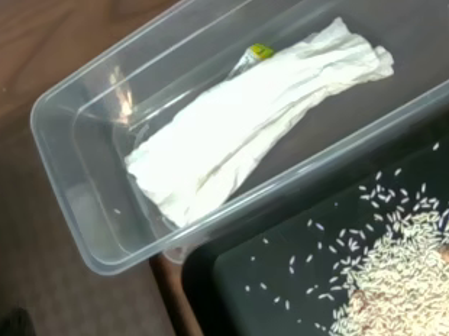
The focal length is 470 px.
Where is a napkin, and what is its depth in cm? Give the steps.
Pixel: (252, 123)
Opposite edges: (148, 197), (360, 35)
Apparent span = sqrt((360 - 148)^2 + (197 - 35)^2) = 267 px
Physical span: about 19.6 cm
Distance = focal length * physical span / apparent span = 470 * 19.6 / 267 = 34.5 cm
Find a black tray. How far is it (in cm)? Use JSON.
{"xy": [280, 267], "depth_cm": 36.5}
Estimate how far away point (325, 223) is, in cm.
35.9
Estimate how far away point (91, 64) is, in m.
0.307
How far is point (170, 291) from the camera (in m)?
0.387
